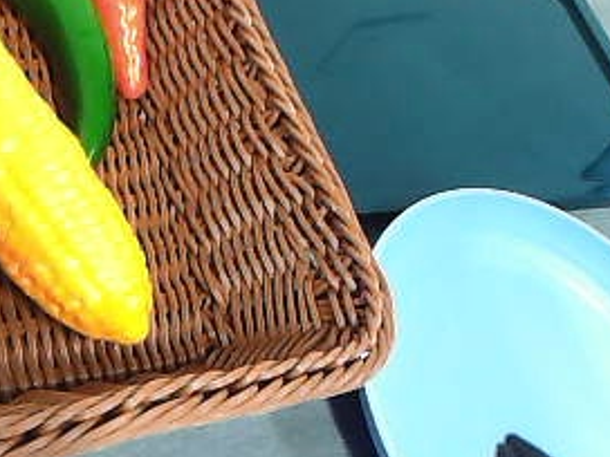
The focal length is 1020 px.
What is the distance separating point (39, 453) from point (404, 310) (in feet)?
0.700

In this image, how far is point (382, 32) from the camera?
21.27 inches

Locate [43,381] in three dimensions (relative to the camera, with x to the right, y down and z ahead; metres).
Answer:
(-0.085, 0.050, 0.328)

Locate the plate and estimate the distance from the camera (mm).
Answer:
[570, 381], 472 mm

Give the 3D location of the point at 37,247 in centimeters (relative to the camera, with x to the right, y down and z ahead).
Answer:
(-8.3, 0.6, 31.1)

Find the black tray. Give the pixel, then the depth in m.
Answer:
(447, 79), 0.547 m

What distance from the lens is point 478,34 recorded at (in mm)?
584

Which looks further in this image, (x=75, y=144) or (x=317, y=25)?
(x=317, y=25)

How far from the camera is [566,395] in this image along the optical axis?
465 mm

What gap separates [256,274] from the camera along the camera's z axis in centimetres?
36.9

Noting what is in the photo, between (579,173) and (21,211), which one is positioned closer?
(21,211)

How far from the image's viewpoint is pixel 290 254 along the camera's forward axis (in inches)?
14.31

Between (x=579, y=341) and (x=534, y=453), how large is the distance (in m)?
0.387

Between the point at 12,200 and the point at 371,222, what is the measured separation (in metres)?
0.193

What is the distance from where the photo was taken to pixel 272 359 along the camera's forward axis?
327 mm

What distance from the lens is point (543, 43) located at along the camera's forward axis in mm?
612

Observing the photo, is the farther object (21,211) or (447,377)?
(447,377)

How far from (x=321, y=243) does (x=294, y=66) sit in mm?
156

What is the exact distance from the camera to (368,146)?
1.592 ft
